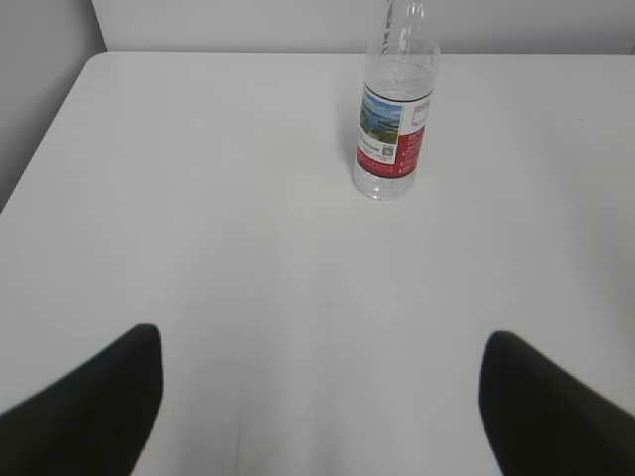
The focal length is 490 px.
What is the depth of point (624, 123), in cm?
59.3
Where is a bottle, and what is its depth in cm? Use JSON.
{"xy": [397, 130], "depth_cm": 42.7}
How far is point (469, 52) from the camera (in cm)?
75.8
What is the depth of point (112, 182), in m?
0.51
